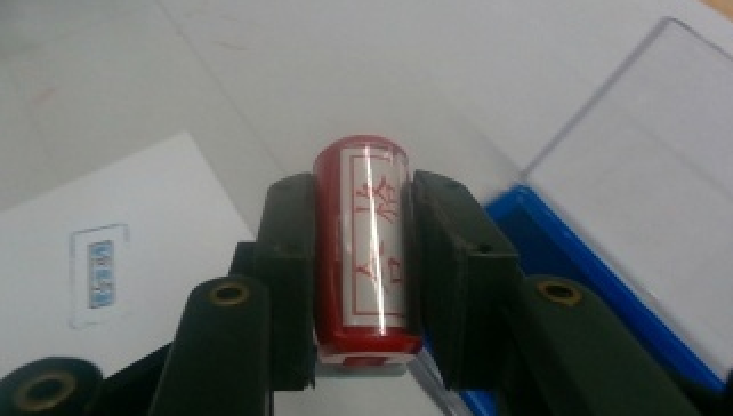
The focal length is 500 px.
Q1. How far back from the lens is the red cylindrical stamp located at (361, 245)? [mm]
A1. Its depth is about 92 mm.

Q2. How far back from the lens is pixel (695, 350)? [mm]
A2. Its depth is about 216 mm.

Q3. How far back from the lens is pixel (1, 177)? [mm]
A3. Its depth is about 217 mm.

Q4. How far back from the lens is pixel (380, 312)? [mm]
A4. Its depth is about 88 mm.

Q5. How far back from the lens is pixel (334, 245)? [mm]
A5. Its depth is about 93 mm.

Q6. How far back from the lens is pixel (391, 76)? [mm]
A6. Its depth is about 276 mm.

